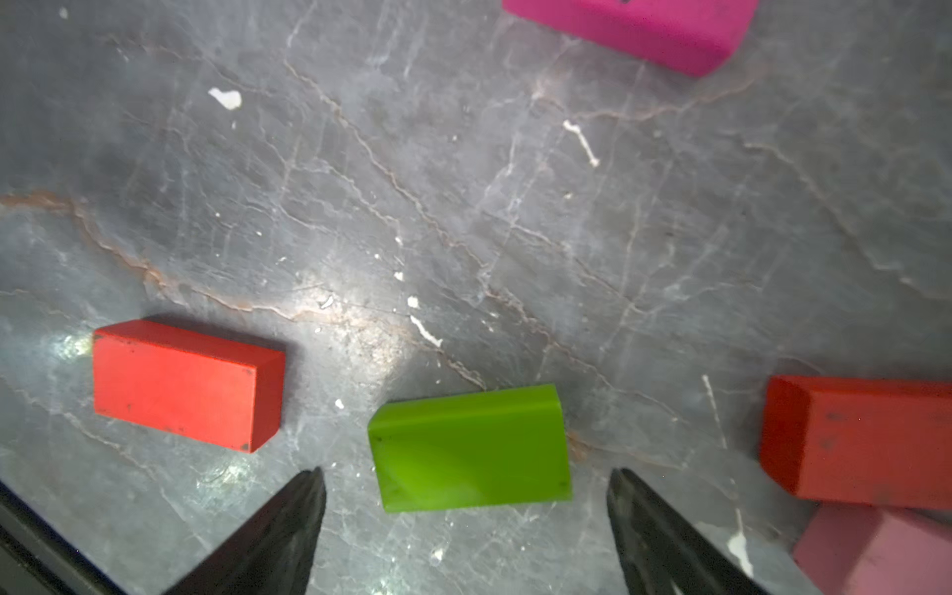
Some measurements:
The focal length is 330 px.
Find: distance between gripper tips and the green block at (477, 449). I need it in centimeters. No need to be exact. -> 1
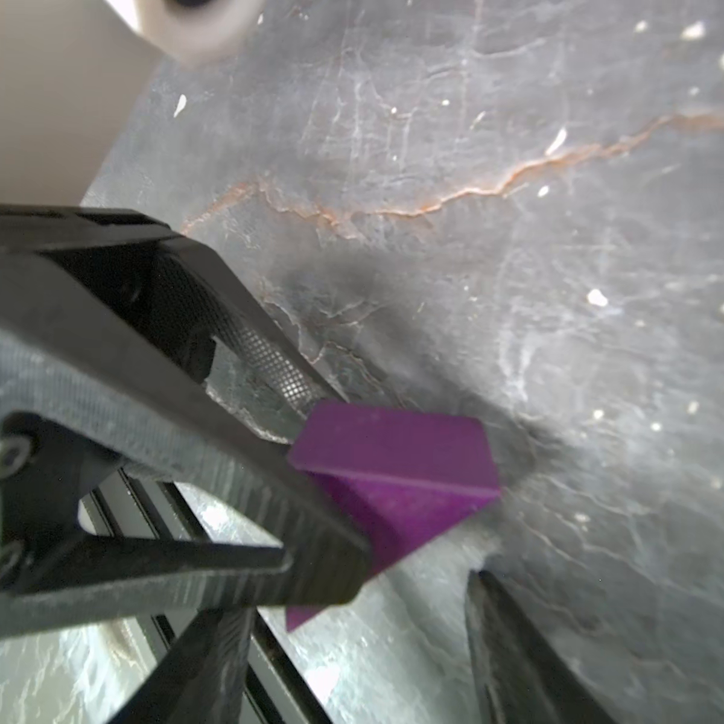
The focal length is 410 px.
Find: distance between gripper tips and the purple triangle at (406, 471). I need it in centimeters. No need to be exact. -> 4
